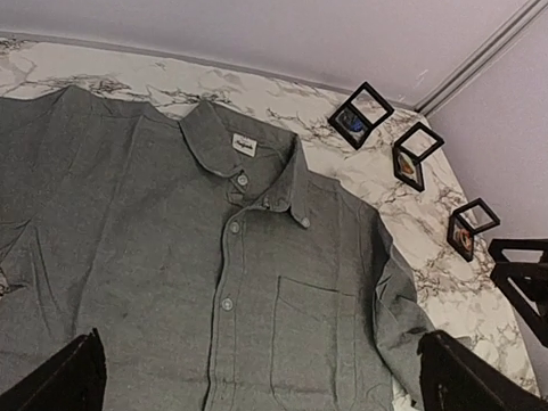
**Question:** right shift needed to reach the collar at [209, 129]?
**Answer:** No

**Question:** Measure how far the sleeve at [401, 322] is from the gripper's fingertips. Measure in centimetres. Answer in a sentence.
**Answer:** The gap from the gripper tips to the sleeve at [401, 322] is around 39.5 cm.

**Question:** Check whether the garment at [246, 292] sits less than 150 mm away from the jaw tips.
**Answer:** No

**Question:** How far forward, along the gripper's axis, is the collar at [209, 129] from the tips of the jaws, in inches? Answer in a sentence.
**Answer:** The forward offset of the collar at [209, 129] from the gripper's fingertips along the gripper's axis is 14.2 in.

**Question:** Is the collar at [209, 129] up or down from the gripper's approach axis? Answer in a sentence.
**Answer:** To aim directly at the collar at [209, 129], the end effector must shift, in its own frame, down.

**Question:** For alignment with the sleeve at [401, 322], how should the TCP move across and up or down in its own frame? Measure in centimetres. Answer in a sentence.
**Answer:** The alignment correction needed for the sleeve at [401, 322] in the tool frame is 17.3 cm right and 26.7 cm down.

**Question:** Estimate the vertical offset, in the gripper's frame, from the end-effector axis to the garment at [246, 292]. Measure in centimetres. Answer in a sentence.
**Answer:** The gripper's vertical error to the garment at [246, 292], expressed in its own frame, is 19.0 cm down.

